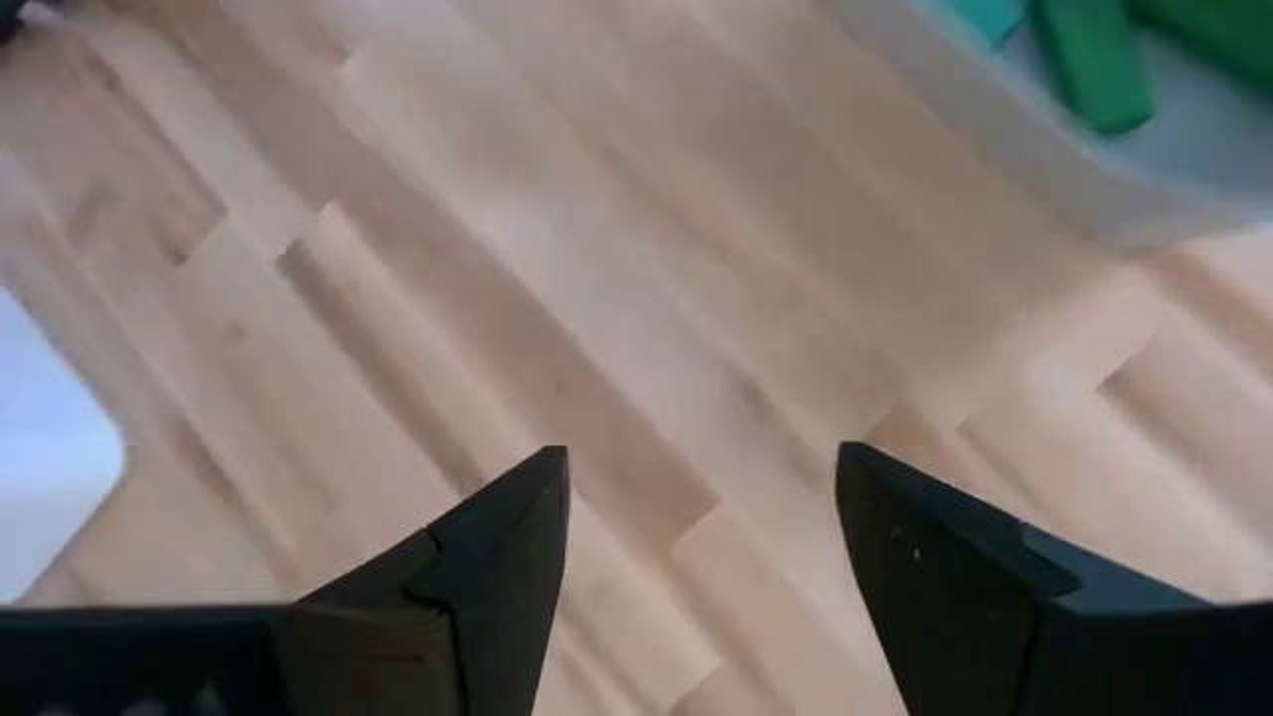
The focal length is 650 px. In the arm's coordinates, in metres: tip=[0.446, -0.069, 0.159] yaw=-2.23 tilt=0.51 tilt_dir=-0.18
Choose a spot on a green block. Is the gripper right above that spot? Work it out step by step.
Green block: at (1094, 92)
Going straight down, the gripper lands at: (773, 439)
Error right in the picture ≈ 0.117 m
Error up in the picture ≈ 0.128 m
Picture right, in the arm's axes = (cos(yaw), sin(yaw)) = (cos(-2.23), sin(-2.23)) = (-0.612, -0.790)
Picture up, in the arm's axes = (-sin(yaw), cos(yaw)) = (0.790, -0.612)
Move = error right × picture right + error up × picture up = 0.117 × (-0.612, -0.790) + 0.128 × (0.790, -0.612) = (0.030, -0.171) m
Target = tip + move = (0.446, -0.069) + (0.030, -0.171) = (0.476, -0.240) m
Distance to move = √(0.030² + (-0.171)²) = 0.174 m
Lined up (within 0.02 m)? 0.174 ≥ 0.02, so no
